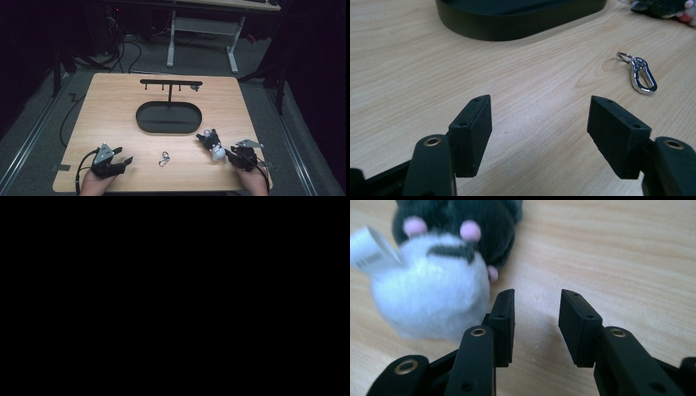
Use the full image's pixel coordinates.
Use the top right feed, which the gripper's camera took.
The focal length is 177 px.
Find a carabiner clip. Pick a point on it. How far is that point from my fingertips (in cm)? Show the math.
Where the fingertips would meet: pixel (539, 108), depth ~ 11.2 cm
Carabiner clip: pixel (641, 74), depth ~ 19.2 cm
Forward = object depth - fingertip depth = 19.2 - 11.2 = 8.0 cm
Right of the fingertips ~ 11.9 cm
Down from the fingertips ~ -3.3 cm
Straight-line distance = sqrt(forward**2 + right**2 + down**2) = sqrt(8.0**2 + 11.9**2 + (-3.3)**2) = 14.7 cm
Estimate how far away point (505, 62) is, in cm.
18.7
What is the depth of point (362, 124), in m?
0.129
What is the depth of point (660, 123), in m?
0.154
